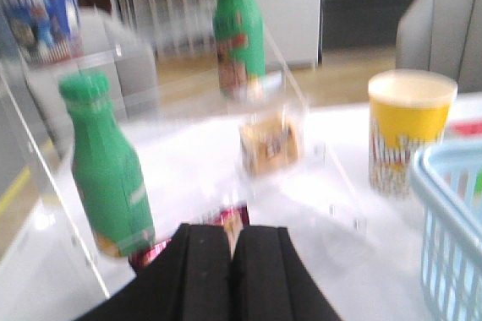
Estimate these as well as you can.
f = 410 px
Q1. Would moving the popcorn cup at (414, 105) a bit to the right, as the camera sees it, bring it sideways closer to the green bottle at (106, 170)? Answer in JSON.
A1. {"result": "no"}

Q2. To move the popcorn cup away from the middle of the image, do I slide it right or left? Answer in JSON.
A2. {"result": "right"}

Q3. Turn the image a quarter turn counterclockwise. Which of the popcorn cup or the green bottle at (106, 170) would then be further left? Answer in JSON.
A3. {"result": "the popcorn cup"}

